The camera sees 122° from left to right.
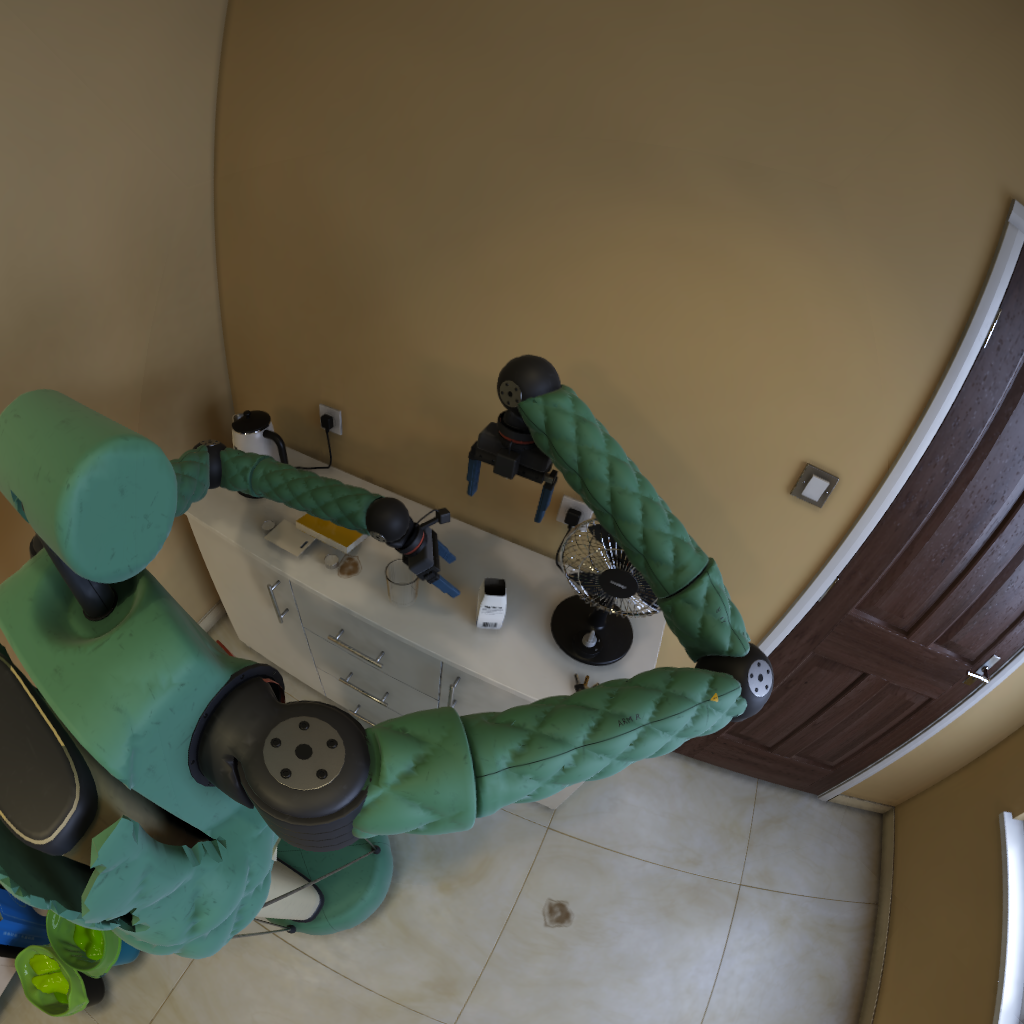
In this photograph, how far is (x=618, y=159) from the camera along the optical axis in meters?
0.69

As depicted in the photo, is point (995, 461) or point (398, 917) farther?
point (398, 917)

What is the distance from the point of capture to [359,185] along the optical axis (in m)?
0.89

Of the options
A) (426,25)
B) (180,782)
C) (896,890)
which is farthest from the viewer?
(896,890)

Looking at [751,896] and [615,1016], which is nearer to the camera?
[615,1016]

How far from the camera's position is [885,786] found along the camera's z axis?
1367 mm

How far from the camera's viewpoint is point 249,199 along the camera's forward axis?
1.00 meters

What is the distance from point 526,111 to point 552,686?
3.914 feet

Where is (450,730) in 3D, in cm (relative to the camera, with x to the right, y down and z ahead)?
(-5.8, 20.5, 41.7)

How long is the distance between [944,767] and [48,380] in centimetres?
326.7

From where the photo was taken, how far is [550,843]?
138.9 centimetres

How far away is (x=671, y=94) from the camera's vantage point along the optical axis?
582 mm

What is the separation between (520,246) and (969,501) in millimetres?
1151

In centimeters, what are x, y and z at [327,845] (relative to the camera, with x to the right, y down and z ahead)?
(-17.7, 32.1, 36.1)

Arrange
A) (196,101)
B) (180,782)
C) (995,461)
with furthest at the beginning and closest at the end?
(196,101) → (995,461) → (180,782)

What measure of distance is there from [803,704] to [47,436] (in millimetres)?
1810

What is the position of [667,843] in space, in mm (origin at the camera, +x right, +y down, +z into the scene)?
(573, 1221, 1413)

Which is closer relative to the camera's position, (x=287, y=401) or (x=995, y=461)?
(x=995, y=461)

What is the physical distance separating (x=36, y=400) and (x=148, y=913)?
0.50 meters

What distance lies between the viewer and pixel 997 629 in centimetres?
83.8

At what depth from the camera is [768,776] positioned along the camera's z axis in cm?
158.8

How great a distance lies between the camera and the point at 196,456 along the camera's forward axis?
0.88 metres

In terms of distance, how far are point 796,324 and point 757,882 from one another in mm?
1891
